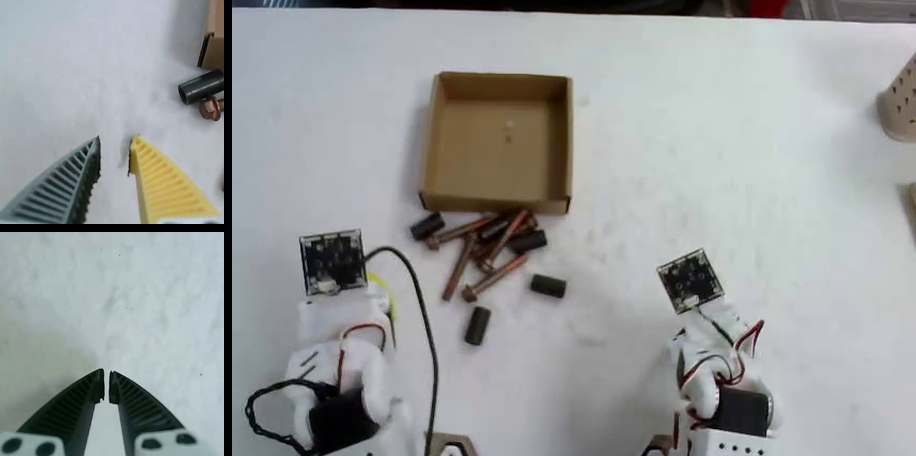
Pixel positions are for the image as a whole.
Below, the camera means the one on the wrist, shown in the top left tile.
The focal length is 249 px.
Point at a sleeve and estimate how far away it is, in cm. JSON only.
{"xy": [202, 87], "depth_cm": 20.0}
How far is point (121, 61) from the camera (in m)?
0.24
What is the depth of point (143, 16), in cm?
26.7
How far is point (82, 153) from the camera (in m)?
0.12
